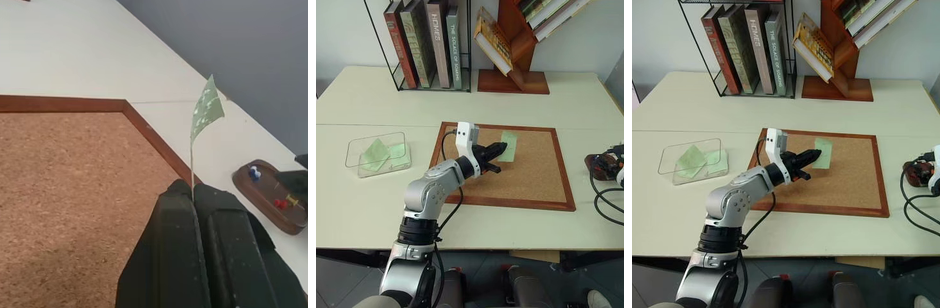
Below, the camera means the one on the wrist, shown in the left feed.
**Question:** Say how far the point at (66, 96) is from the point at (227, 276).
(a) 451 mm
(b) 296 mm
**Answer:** b

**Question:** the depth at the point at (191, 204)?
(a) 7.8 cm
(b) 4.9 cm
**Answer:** a

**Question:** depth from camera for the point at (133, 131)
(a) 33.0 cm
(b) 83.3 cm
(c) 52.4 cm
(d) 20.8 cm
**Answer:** a

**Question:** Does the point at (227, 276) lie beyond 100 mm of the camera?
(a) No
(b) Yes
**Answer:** a

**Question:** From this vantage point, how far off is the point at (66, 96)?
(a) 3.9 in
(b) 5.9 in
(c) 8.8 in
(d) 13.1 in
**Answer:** d

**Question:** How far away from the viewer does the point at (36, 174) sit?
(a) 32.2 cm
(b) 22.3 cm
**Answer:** b

